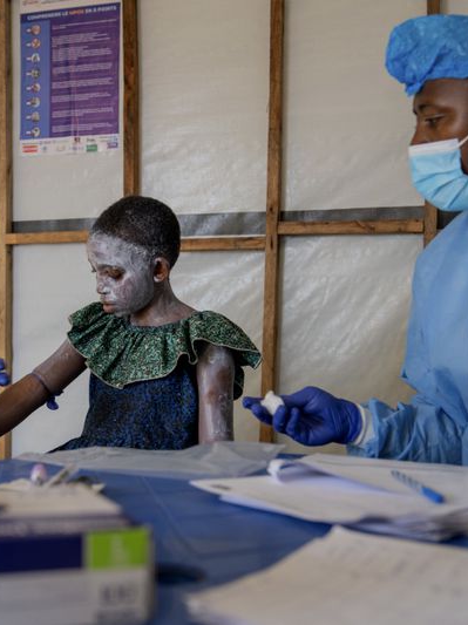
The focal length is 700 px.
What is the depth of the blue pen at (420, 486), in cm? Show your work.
Edges: (390, 472), (444, 502)
Physical size across the view ≈ 9.1 cm
Size in the image = sqrt((444 - 390)^2 + (502 - 472)^2) = 62 px
Depth = focal length * physical size / size in the image = 700 * 9.1 / 62 = 102.7 cm
